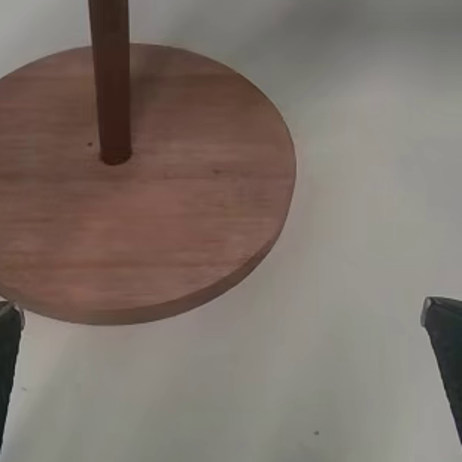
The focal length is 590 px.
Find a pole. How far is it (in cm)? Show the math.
Position in the image: (108, 33)
Edge pixels: (92, 36), (129, 34)
Apparent span = √((129 - 92)² + (36 - 34)²) = 37 px
Physical span ≈ 1.1 cm
Depth = focal length · physical span / apparent span = 590 · 1.1 / 37 = 17.5 cm
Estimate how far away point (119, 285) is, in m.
0.20
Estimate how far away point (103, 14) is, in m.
0.17
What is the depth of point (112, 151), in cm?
22.1
